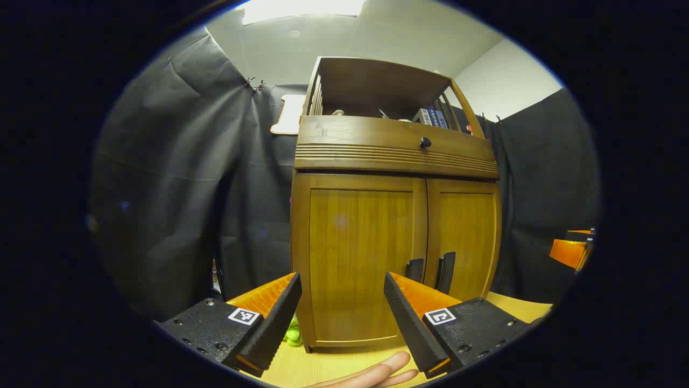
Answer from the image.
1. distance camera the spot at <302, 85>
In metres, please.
It's roughly 0.773 metres from the lens.
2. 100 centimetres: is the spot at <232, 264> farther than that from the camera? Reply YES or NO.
NO
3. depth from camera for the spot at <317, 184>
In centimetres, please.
31.9 centimetres from the camera.
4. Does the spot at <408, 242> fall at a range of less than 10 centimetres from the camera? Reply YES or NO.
NO
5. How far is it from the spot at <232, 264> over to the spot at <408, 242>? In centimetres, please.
roughly 66.0 centimetres
